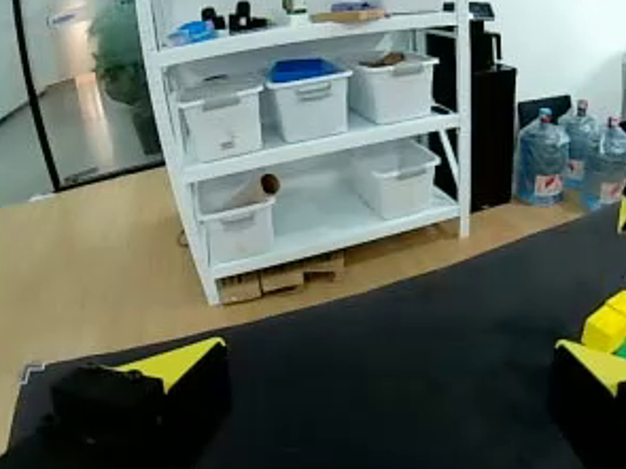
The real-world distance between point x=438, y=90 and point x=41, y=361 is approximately 204 cm.
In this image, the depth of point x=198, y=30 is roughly 131 cm.
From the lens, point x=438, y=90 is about 184 cm away.
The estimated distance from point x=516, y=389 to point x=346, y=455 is 17 cm.
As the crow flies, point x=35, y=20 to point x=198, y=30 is 200 cm.
